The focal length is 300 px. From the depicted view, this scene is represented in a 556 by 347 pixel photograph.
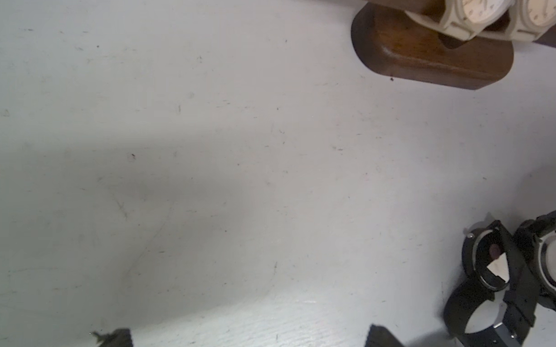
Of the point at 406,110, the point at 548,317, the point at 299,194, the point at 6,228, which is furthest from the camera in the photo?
the point at 548,317

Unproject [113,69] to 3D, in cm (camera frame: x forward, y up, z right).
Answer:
(15.5, 5.2, -8.8)

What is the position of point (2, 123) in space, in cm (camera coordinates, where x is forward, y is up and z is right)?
(13.3, 2.2, -13.1)

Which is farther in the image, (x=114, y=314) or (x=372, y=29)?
(x=372, y=29)

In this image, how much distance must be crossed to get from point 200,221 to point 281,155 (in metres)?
0.06

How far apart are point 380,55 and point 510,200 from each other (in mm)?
151

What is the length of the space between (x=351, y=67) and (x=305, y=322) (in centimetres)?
15.5

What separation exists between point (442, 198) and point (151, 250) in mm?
195

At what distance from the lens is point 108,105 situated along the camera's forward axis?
0.498 ft

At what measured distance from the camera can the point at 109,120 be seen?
15.1 cm

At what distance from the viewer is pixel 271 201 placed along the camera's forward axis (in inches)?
7.02

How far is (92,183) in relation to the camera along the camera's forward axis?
145mm

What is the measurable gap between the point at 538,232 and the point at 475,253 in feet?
0.17

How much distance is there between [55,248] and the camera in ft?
0.44

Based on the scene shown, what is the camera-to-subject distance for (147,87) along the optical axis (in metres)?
0.16

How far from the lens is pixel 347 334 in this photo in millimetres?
185

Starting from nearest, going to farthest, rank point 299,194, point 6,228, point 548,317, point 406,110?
1. point 6,228
2. point 299,194
3. point 406,110
4. point 548,317

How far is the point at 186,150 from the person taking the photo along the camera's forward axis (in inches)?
6.45

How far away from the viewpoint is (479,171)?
0.24m

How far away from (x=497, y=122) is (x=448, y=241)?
0.10 metres

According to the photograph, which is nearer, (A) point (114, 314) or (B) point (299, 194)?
(A) point (114, 314)

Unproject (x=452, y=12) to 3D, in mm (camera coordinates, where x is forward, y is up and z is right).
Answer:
(138, 65, 74)

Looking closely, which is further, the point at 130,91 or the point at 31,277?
the point at 130,91
